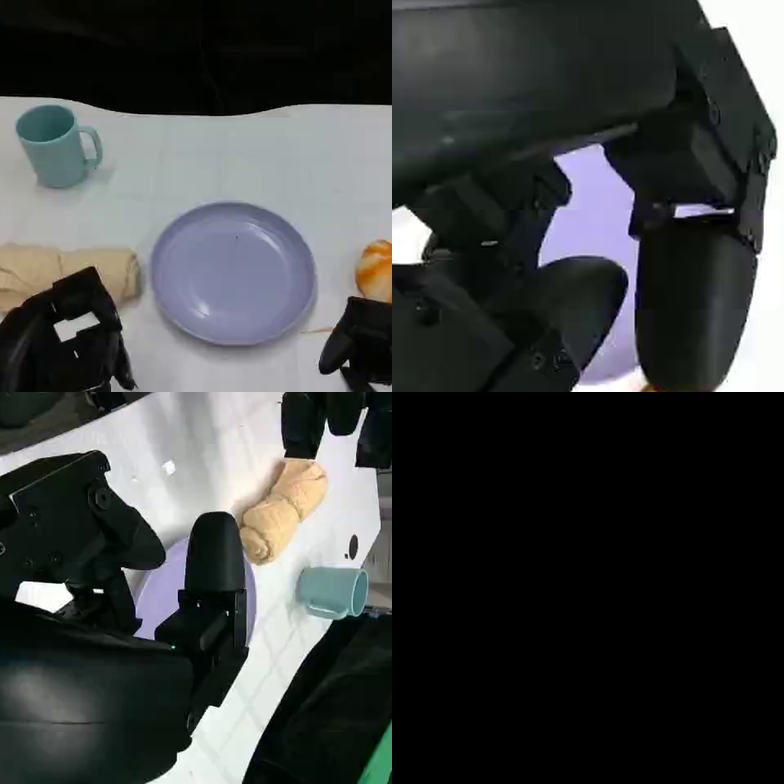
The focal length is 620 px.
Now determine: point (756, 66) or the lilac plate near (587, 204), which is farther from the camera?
point (756, 66)
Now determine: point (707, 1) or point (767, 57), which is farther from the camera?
point (767, 57)
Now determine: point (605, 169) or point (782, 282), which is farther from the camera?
point (782, 282)
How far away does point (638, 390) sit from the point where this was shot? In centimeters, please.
approximately 43.1 cm
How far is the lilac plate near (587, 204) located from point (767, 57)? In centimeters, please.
approximately 21.6 cm
